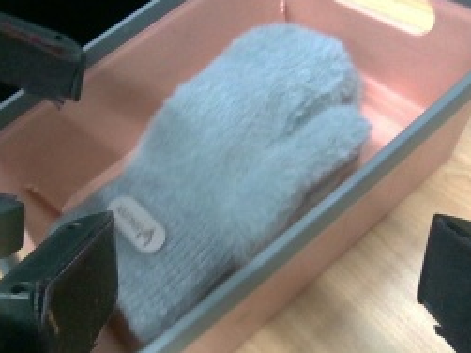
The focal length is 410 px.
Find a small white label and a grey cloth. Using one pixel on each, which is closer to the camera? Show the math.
Small white label: pixel (139, 226), depth ≈ 20.0 cm
Grey cloth: pixel (258, 130), depth ≈ 22.0 cm
Depths: 20.0 < 22.0
Closer: small white label
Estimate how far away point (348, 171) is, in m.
0.225
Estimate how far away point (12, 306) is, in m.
0.063
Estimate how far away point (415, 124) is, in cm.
17.1
